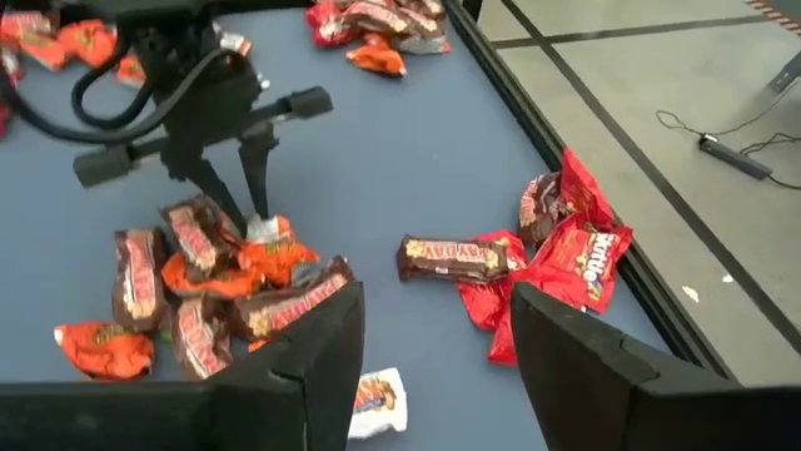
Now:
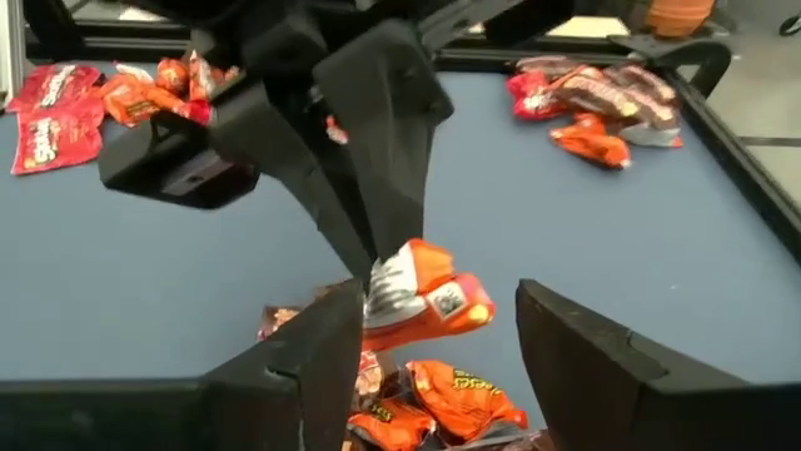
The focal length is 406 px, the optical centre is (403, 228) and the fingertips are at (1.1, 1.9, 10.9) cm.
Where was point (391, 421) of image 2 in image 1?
[231, 281]
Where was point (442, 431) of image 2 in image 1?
[267, 279]
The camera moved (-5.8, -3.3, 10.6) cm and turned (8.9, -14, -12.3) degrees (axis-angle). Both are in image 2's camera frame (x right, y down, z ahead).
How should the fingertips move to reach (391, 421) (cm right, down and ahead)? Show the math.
Match in image 1: (231, 281)
Lens distortion: small
Without the rotation = (231, 281) rotated by (-8.9, 14, 12.3) degrees = (322, 314)
Disparity in y = 314 - 421 = -107 px
Pixels from centre = 314 - 228 = 86 px
Depth = (focal length · move down - pixels from centre · move ahead) / disparity = (406 · (-3.3) - 86 · 10.6) / (-107) = (-1339.8 - 911.6) / (-107) = -2251.4 / (-107) = 21.0 cm
Right of the camera = (x - centre x) · depth / focal length = (391 - 403) · 21.0 / 406 = -0.6 cm
Down from the camera = (y - centre y) · depth / focal length = (421 - 228) · 21.0 / 406 = 10.0 cm
From the fingertips = (right, down, depth) - fingertips = (-0.6, 10.0, 21.0) - (1.1, 1.9, 10.9) = (-1.7, 8.1, 10.1) cm
Between the fingers? no
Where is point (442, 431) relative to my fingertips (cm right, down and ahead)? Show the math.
Match in image 1: (267, 279)
Lens distortion: small
Without the rotation = (267, 279) rotated by (-8.9, 14, 12.3) degrees = (354, 321)
Disparity in y = 321 - 431 = -110 px
Pixels from centre = 321 - 228 = 93 px
Depth = (focal length · move down - pixels from centre · move ahead) / disparity = (406 · (-3.3) - 93 · 10.6) / (-110) = (-1339.8 - 985.8) / (-110) = -2325.6 / (-110) = 21.1 cm
Right of the camera = (x - centre x) · depth / focal length = (442 - 403) · 21.1 / 406 = 2.0 cm
Down from the camera = (y - centre y) · depth / focal length = (431 - 228) · 21.1 / 406 = 10.6 cm
From the fingertips = (right, down, depth) - fingertips = (2.0, 10.6, 21.1) - (1.1, 1.9, 10.9) = (0.9, 8.7, 10.2) cm
Between the fingers? no
